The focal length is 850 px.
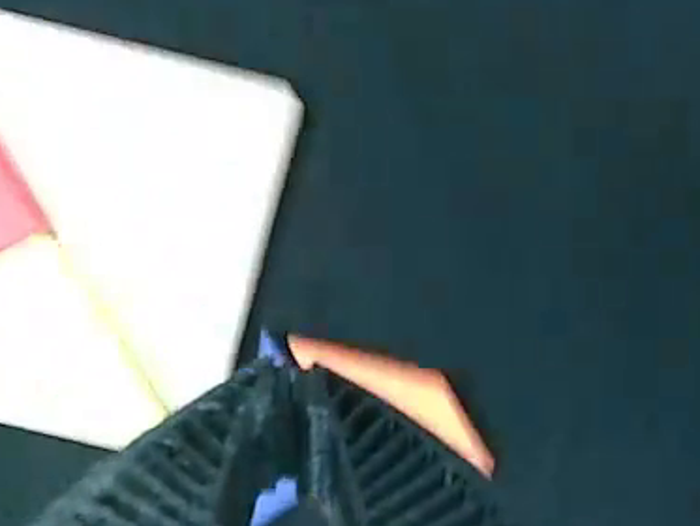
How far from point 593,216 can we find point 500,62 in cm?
5.5

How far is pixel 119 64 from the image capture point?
253mm

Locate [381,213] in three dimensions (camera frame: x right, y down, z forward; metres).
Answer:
(0.010, -0.015, 0.262)

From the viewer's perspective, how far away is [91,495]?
99 mm

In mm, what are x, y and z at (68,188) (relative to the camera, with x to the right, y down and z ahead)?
(-85, -22, 257)

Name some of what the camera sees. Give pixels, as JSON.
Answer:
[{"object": "purple triangle", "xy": [274, 500]}]

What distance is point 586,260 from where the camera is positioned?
264mm

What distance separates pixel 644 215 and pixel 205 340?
140 millimetres

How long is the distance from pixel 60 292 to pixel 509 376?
0.462 feet

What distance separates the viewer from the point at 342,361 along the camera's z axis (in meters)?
0.264

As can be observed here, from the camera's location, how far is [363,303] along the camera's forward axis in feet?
0.868

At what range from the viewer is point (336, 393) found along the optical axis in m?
0.122

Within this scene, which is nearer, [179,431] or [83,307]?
[179,431]

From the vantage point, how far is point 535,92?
260mm

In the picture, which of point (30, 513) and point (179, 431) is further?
point (30, 513)

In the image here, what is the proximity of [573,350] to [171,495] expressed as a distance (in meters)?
0.191

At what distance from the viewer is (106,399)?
0.262m
